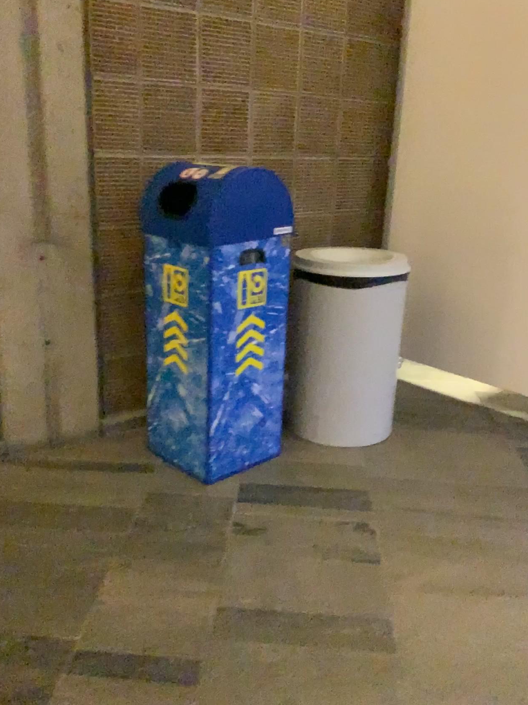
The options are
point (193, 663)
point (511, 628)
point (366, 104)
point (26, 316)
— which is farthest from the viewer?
point (366, 104)

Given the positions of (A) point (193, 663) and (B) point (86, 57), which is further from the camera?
(B) point (86, 57)

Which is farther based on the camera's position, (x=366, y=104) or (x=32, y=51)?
(x=366, y=104)

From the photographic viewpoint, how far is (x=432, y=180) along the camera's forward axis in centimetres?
304

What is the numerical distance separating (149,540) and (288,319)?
1.22m

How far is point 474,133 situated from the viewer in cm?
284

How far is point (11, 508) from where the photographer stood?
214 cm

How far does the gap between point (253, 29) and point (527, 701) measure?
7.95ft

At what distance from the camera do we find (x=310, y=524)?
2144 mm

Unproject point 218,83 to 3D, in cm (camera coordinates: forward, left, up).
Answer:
(260, 18, 105)

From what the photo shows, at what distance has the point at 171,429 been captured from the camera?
2444mm

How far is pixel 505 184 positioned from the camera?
2.77 meters

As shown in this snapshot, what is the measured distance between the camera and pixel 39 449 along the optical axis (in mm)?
2509

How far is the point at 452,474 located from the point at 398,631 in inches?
37.1

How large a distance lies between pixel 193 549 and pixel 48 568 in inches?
16.0

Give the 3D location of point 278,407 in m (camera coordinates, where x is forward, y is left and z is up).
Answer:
(2.54, -0.06, -0.21)

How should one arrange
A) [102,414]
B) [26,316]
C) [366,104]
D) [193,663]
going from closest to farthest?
[193,663] → [26,316] → [102,414] → [366,104]

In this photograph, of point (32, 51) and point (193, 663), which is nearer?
point (193, 663)

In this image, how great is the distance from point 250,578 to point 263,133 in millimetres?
1806

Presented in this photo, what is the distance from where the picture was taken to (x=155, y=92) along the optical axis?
96.2 inches

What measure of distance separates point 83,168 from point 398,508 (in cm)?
159

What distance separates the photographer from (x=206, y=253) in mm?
2108

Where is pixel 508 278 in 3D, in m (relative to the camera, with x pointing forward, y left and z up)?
(2.83, -1.03, 0.31)
